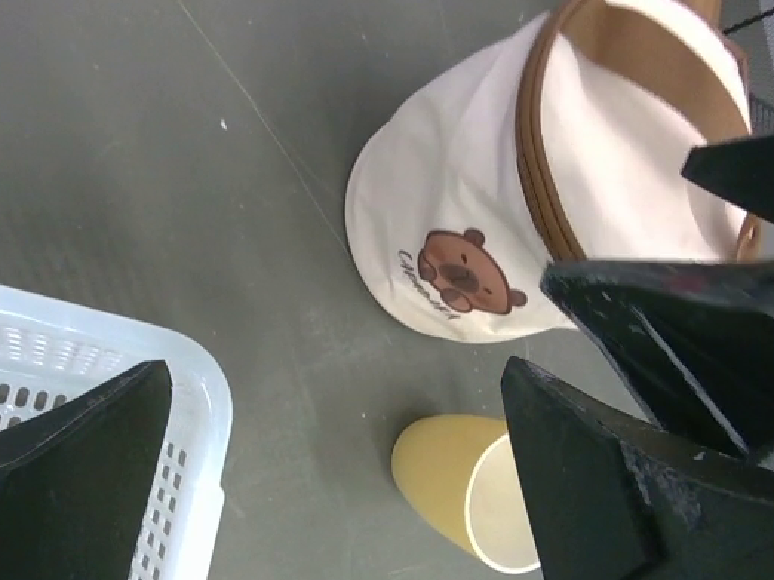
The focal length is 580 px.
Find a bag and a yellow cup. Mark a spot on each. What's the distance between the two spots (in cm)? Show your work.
Bag: at (485, 196), depth ~ 26.5 cm
Yellow cup: at (463, 494), depth ~ 31.1 cm
Offset in the image plane ~ 15.2 cm
Depth offset = 31.1 - 26.5 = 4.6 cm
Straight-line distance = sqrt(offset in the image plane**2 + depth offset**2) = sqrt(15.2**2 + 4.6**2) = 15.9 cm
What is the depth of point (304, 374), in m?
0.380
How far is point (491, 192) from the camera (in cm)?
26.0
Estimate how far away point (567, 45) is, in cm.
24.3
